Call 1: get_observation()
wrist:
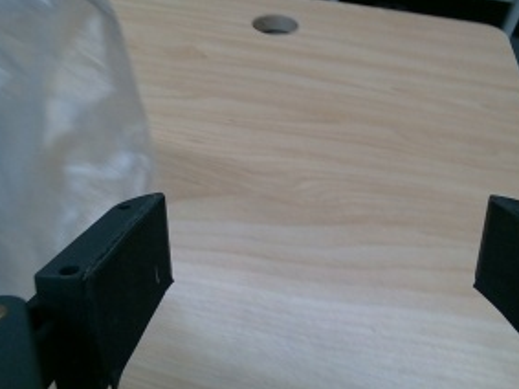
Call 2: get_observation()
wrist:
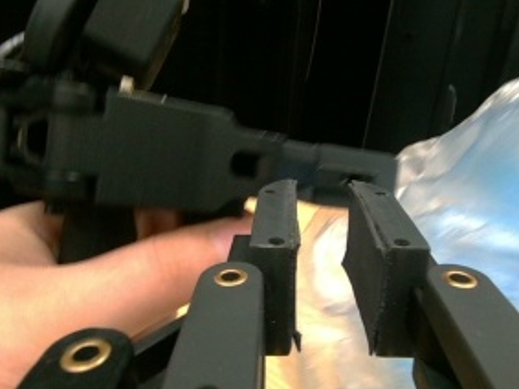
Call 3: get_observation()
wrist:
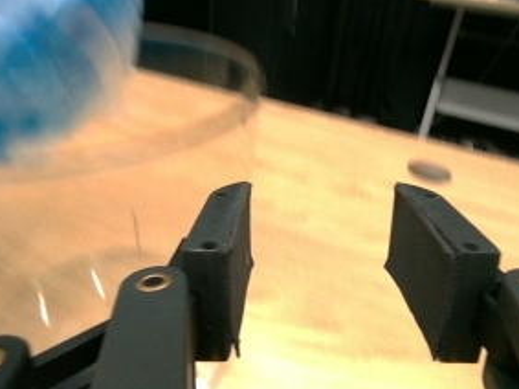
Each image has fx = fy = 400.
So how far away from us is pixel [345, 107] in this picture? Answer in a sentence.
The camera is separated from pixel [345, 107] by 218.9 cm.
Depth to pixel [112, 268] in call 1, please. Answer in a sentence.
Looking through the camera, pixel [112, 268] in call 1 is about 7.2 cm away.
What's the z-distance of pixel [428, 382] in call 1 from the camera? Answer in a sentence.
Pixel [428, 382] in call 1 lies at roughly 18.1 cm from the camera.
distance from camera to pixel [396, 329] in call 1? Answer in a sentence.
Seen from the camera, pixel [396, 329] in call 1 lies at a depth of 19.7 cm.
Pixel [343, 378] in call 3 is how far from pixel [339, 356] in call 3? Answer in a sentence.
The 3D distance between pixel [339, 356] in call 3 and pixel [343, 378] in call 3 comes to 1.4 cm.
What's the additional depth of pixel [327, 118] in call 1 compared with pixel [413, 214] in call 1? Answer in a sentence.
The front-to-back separation from pixel [413, 214] in call 1 back to pixel [327, 118] in call 1 is 6.3 cm.
